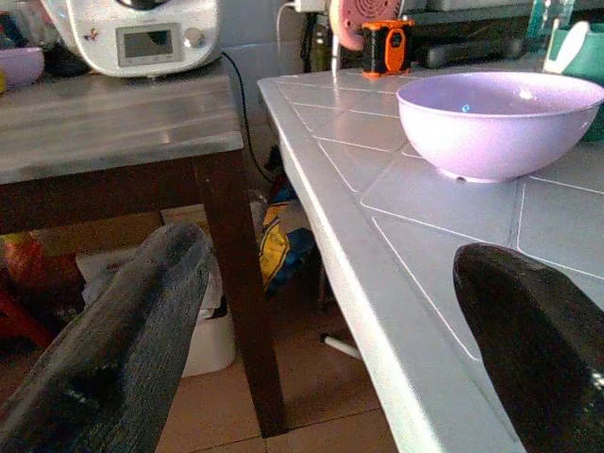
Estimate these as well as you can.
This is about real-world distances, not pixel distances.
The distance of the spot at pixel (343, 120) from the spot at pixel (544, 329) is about 0.427 m.
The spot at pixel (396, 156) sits 0.356 m from the camera.
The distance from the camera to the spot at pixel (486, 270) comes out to 0.087 m.
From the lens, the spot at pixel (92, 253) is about 0.995 m away.
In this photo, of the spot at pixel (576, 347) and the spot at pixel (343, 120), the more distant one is the spot at pixel (343, 120).
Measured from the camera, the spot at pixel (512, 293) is 0.077 m away.
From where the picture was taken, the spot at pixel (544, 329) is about 0.067 m away.
